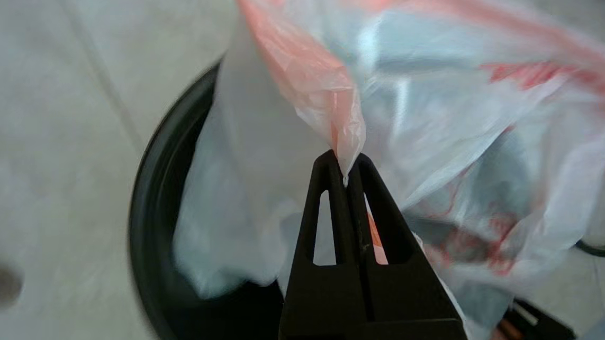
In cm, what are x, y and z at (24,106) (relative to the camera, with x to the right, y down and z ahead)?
(-30.6, -7.0, 38.6)

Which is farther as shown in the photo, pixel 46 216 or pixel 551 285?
pixel 551 285

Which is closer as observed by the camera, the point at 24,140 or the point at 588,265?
the point at 24,140

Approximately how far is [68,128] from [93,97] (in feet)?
0.154

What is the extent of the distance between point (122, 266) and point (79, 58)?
0.254 metres

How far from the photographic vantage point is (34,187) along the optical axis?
0.404m

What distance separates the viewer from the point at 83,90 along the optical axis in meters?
0.396

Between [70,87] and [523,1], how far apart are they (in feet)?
2.041

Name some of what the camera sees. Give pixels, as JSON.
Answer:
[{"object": "full trash bag", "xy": [424, 155]}, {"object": "bin", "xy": [152, 230]}]

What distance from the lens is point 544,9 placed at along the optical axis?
0.505m

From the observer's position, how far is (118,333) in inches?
18.08

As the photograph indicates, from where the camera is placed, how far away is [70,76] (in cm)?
39.1

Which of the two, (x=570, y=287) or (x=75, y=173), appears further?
(x=570, y=287)

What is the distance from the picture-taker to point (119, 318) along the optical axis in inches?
17.96

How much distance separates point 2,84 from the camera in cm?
37.8

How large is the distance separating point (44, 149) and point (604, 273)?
913 millimetres

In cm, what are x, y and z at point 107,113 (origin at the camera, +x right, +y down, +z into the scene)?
(-22.8, -6.6, 40.7)

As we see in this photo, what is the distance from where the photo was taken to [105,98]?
0.403m
